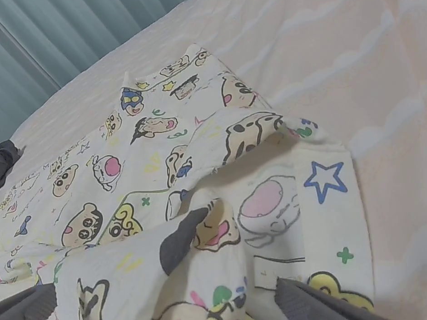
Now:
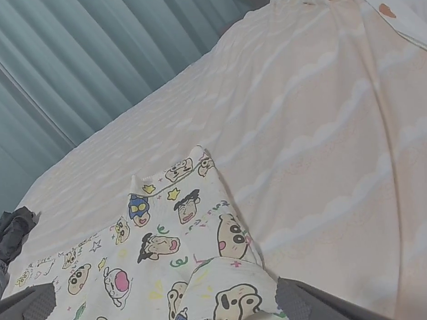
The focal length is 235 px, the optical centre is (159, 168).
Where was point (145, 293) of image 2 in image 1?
[140, 167]
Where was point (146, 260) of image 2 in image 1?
[140, 139]
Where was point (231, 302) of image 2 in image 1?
[246, 126]
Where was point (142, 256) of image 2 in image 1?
[136, 136]
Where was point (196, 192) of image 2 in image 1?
[193, 77]
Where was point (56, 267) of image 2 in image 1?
[41, 179]
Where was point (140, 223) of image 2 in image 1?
[133, 112]
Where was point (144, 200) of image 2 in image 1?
[137, 93]
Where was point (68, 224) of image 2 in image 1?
[54, 144]
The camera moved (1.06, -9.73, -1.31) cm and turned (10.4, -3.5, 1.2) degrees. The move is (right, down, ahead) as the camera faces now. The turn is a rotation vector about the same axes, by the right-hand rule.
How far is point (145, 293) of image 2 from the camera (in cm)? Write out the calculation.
In image 1: (140, 167)
Lens distortion: too large to triangulate
Depth: about 24.4 cm
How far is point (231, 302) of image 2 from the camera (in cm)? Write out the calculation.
In image 1: (246, 126)
Lens distortion: too large to triangulate
Depth: about 15.1 cm
